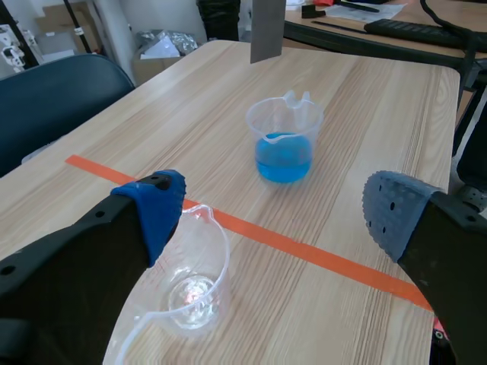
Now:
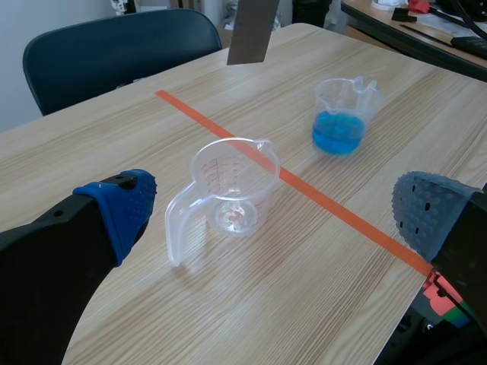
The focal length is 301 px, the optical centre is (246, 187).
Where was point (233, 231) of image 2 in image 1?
[194, 328]
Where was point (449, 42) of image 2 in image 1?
[363, 30]
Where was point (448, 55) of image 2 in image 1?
[366, 42]
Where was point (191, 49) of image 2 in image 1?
[99, 97]
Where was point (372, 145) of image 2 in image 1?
[324, 160]
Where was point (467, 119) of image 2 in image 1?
[407, 104]
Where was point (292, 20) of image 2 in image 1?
[207, 36]
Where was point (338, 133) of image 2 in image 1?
[285, 162]
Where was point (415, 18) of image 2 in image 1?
[323, 12]
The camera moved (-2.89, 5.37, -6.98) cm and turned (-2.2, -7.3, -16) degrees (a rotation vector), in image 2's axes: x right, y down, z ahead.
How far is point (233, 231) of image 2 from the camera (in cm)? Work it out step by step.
Same point in image 1: (194, 328)
Lens distortion: small
Without the rotation = (194, 328) rotated by (2.2, 7.3, 16) degrees = (199, 298)
Parallax in y = 298 - 231 = 67 px
Pixels from centre = 298 - 187 = 111 px
Depth = (focal length · move down - pixels from centre · move ahead) / parallax = (301 · 5.37 - 111 · (-6.98)) / 67 = (1616.37 - (-774.78)) / 67 = 2391.15 / 67 = 35.7 cm
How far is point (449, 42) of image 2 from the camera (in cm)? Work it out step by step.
Same point in image 1: (363, 30)
Lens distortion: small
Without the rotation = (363, 30) rotated by (2.2, 7.3, 16) degrees = (457, 51)
Parallax in y = 51 - 42 = 9 px, too small to triangulate
Depth by eye ≈ 73.7 cm
